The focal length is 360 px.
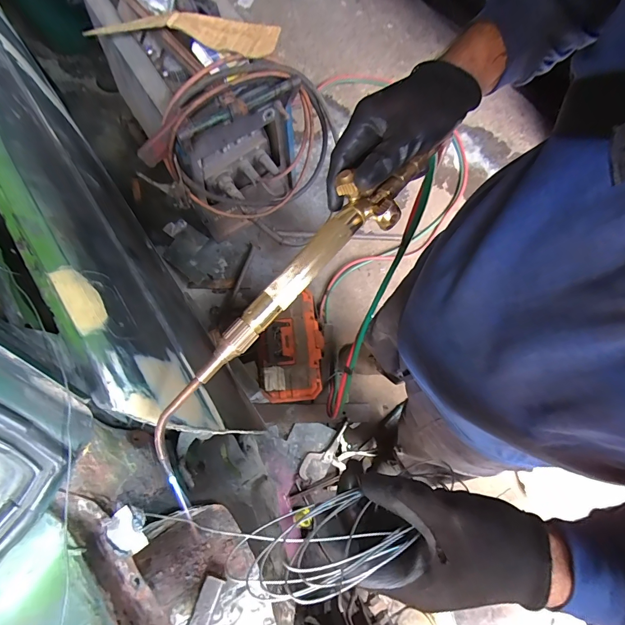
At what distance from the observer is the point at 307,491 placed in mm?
1284

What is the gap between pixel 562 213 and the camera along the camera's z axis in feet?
0.788

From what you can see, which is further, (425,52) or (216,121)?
(425,52)

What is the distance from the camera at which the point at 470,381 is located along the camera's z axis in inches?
13.93

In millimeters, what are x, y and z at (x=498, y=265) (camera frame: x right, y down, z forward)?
(149, -37, 298)

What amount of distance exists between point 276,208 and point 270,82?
0.362 meters

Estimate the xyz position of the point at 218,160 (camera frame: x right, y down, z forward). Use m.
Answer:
(-0.292, -0.468, 1.098)

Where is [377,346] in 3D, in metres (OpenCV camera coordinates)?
(0.164, 0.088, 0.921)

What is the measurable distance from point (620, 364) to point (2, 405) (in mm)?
423

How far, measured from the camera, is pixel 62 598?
27.3cm

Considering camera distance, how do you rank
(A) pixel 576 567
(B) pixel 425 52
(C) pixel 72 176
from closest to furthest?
(A) pixel 576 567 → (C) pixel 72 176 → (B) pixel 425 52

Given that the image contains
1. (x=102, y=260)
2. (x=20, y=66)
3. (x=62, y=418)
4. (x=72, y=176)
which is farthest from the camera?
(x=20, y=66)

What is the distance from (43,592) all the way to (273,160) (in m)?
1.251

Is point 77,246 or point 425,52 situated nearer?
point 77,246

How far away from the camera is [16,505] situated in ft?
0.868

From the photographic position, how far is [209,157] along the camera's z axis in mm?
1060

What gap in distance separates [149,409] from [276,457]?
1.072m

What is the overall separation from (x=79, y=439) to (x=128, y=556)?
11.4cm

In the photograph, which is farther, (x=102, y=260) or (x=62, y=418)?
(x=102, y=260)

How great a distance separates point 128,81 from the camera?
996 millimetres

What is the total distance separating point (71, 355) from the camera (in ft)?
1.101

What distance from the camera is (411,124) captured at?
33.0 cm

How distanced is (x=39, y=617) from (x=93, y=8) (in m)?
1.275
